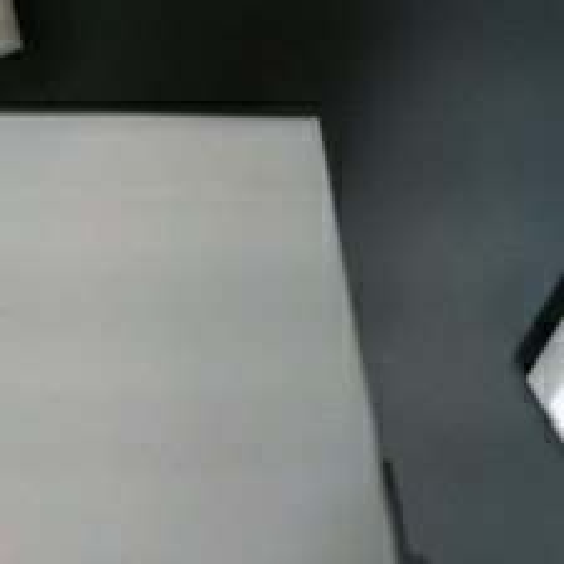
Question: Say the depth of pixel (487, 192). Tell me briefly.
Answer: Around 13.6 centimetres.

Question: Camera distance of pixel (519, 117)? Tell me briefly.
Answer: 13.2 centimetres.

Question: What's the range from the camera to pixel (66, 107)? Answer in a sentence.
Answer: I'd say 12.2 centimetres.

